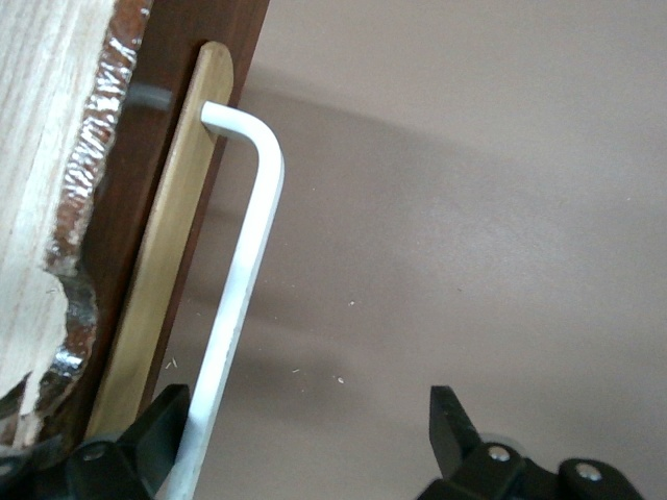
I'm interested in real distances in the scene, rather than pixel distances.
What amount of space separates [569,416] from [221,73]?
0.993 feet

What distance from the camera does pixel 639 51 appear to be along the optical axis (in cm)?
28.8

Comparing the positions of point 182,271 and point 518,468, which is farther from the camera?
point 182,271

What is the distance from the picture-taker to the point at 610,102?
287mm

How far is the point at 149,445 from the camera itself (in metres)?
0.120

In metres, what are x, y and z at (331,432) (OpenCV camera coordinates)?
(-0.003, 0.126, 0.284)

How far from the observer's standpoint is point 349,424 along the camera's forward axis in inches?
11.16

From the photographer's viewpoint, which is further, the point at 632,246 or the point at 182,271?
the point at 632,246

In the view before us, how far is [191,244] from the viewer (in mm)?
160

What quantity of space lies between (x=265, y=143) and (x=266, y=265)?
0.532 ft

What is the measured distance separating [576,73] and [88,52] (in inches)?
12.25

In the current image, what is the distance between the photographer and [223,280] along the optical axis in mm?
289

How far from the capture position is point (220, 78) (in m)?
0.145

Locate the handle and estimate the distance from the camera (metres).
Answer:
(246, 259), 0.134 metres

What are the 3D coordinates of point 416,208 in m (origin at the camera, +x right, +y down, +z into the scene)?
(0.057, -0.033, 0.288)

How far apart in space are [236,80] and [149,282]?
0.298 feet

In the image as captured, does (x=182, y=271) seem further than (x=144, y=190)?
Yes

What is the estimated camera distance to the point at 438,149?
0.948ft
